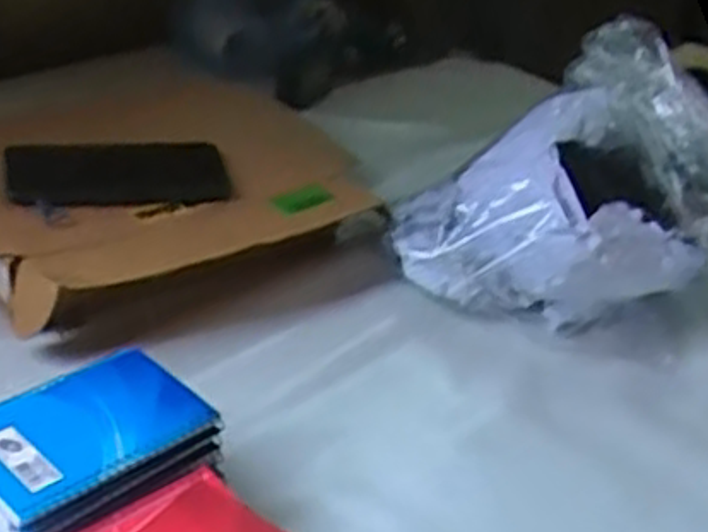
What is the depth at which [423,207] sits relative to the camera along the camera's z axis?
2.825ft

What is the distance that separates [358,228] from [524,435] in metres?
0.247

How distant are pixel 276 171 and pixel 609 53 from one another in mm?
302

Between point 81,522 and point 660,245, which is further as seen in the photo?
point 660,245

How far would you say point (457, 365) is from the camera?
780 millimetres

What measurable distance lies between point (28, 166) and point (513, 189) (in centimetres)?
37.7

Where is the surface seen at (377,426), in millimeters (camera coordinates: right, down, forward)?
(16, 112, 709)

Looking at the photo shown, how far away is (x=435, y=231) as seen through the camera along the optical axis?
836mm

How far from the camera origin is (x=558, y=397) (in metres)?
0.766

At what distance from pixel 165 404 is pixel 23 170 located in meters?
0.280

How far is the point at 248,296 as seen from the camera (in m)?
0.812

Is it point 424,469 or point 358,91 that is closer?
point 424,469

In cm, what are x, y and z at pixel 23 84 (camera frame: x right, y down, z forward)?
(-34.3, -18.8, 106.3)

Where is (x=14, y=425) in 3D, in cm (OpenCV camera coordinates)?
(-18.7, 8.8, 55.6)

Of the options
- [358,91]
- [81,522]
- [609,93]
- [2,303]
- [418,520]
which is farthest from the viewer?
[358,91]

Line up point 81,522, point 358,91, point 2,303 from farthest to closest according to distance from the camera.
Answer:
1. point 358,91
2. point 2,303
3. point 81,522

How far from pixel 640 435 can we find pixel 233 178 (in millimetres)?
384

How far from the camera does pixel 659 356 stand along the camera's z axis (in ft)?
2.641

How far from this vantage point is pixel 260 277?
0.836m

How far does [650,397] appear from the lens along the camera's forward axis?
774 mm

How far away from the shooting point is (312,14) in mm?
1156

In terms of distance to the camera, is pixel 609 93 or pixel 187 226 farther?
pixel 609 93

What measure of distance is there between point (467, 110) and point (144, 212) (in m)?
0.520
